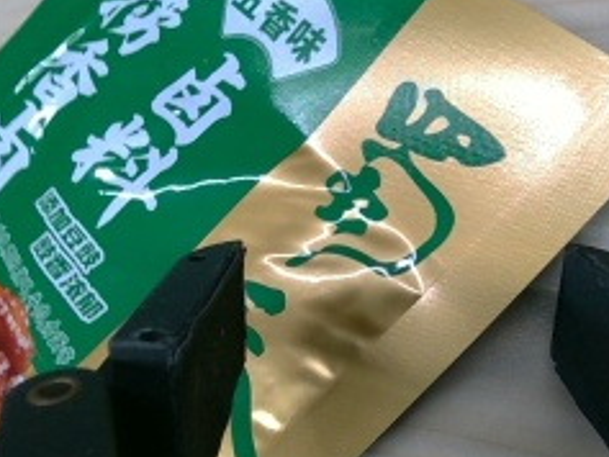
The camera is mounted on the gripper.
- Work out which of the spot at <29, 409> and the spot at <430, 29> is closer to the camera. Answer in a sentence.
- Out of the spot at <29, 409> and the spot at <430, 29>, closest to the camera is the spot at <29, 409>.
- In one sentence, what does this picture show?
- It shows a close-up of a glossy green and gold packet with Chinese writing, lying between the black fingers of a gripper.
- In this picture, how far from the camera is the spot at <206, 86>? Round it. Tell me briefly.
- The camera is separated from the spot at <206, 86> by 14cm.
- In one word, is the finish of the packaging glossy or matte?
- Glossy
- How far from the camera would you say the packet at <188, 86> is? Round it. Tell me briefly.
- The packet at <188, 86> lies at roughly 14cm from the camera.
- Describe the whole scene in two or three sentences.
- A shiny green and gold packet with Chinese characters printed on it lies on a pale surface. Two black gripper fingers reach in from the left and right sides of the view. Bright light reflects off the creased gold part of the packet.
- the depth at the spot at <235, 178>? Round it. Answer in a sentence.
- The photo places the spot at <235, 178> at a depth of 13cm.
